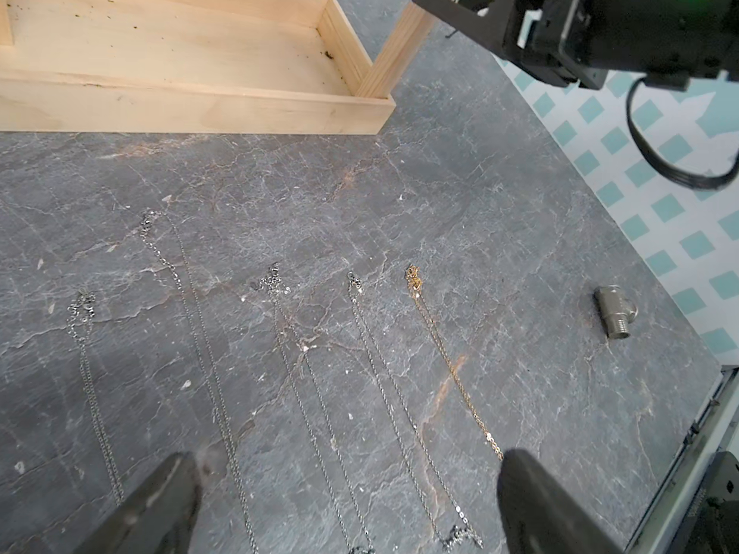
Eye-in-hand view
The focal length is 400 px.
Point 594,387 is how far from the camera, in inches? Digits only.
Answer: 15.2
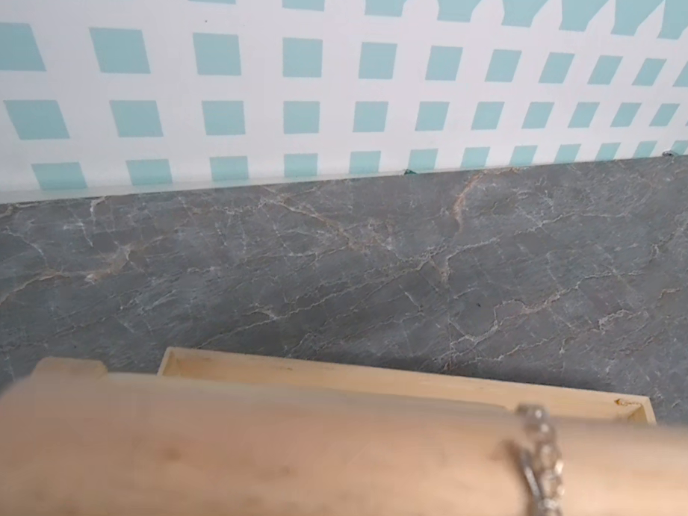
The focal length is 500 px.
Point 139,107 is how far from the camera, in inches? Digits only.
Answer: 16.3
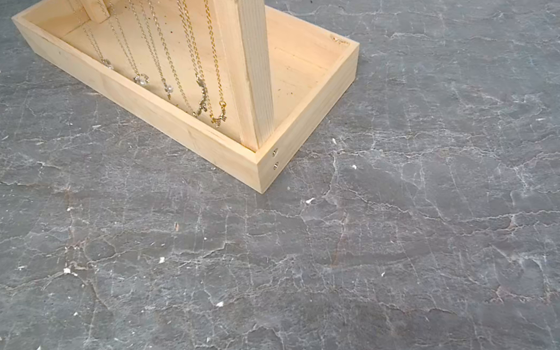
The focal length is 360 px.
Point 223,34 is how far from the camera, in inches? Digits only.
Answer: 8.1
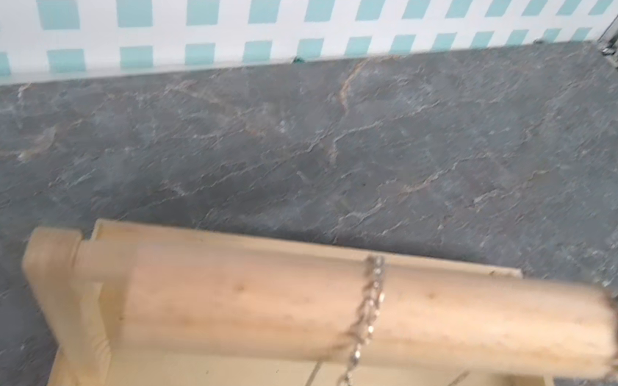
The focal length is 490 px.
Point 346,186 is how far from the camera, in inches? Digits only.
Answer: 16.8
